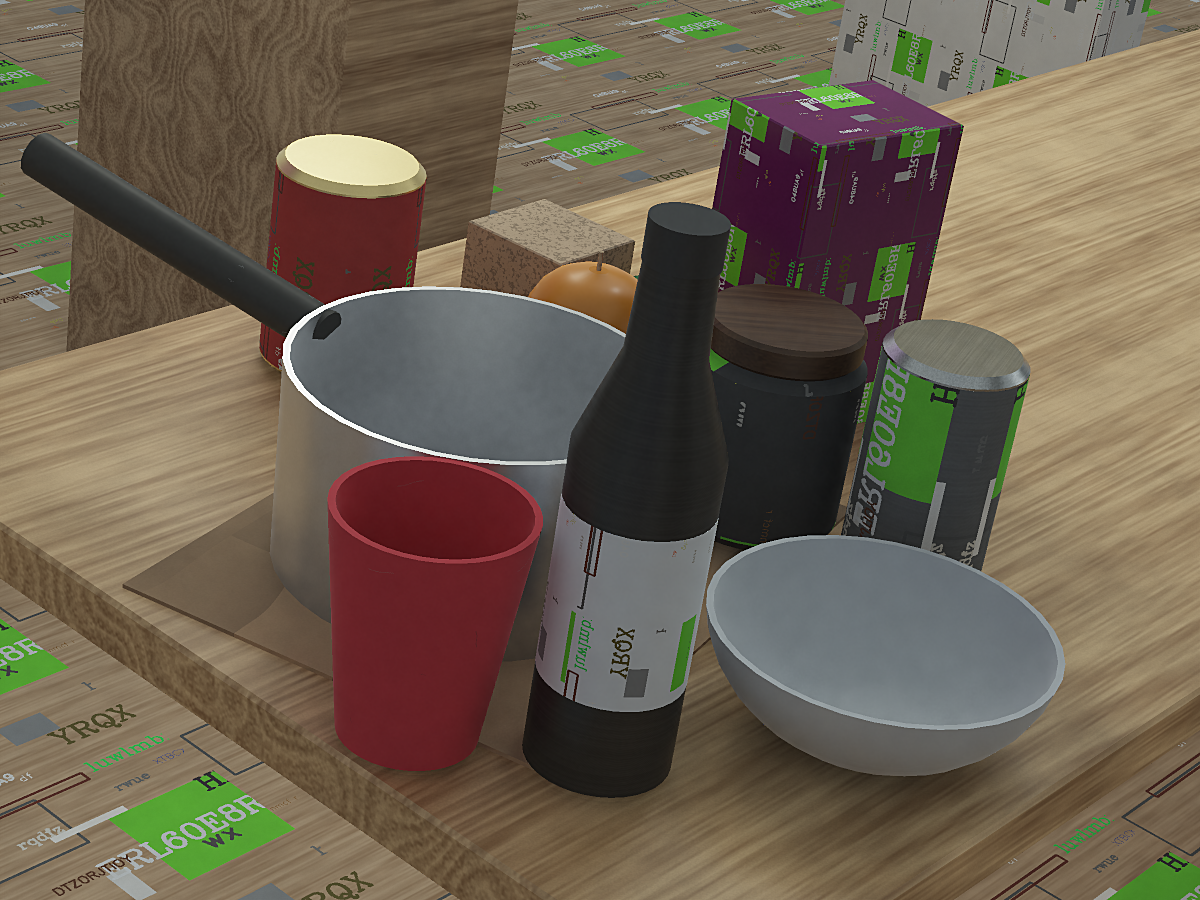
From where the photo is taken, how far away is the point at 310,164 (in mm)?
1222

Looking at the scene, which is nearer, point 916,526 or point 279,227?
point 916,526

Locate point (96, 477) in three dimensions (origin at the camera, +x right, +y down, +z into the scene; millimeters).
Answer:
(-229, 13, 1143)

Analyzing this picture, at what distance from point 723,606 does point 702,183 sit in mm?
586

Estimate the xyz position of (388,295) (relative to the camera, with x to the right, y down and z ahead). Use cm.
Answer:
(-9.5, -7.0, 113.4)

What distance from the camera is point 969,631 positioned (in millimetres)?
1080

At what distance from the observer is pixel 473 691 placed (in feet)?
3.151

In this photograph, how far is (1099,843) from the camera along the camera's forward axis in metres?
2.182

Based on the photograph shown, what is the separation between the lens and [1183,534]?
1250mm

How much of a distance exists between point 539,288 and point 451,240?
127.5 cm

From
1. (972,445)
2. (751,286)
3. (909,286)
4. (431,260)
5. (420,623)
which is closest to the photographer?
(420,623)

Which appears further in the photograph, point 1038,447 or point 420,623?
point 1038,447

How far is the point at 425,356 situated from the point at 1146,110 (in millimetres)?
872

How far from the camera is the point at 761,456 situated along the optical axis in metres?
1.138

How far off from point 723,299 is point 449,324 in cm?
12.7

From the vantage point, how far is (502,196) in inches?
130.55

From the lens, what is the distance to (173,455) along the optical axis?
1172 mm

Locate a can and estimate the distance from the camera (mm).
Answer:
(937, 438), 1092 mm

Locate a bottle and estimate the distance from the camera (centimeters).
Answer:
(635, 529), 92.0 centimeters
